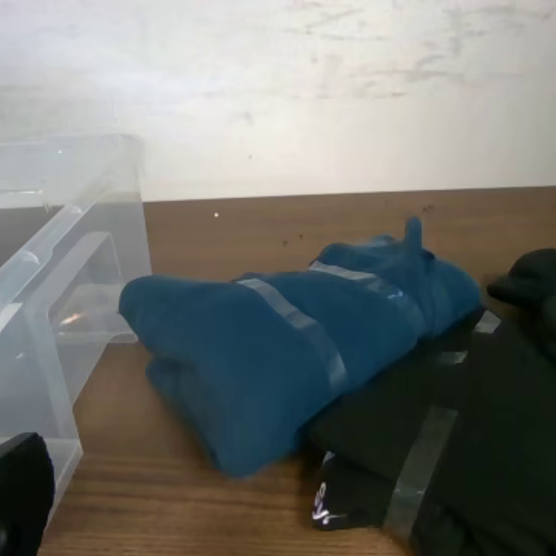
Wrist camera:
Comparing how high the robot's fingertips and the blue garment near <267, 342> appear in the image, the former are lower.
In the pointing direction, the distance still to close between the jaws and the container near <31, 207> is 303 millimeters.
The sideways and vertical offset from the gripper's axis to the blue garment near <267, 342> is 12 millimeters to the left and 70 millimeters down.
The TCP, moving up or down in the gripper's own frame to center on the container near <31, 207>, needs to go 42 millimeters down.
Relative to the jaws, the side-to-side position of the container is 203 millimeters to the left.
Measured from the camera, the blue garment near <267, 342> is 264 millimeters away.
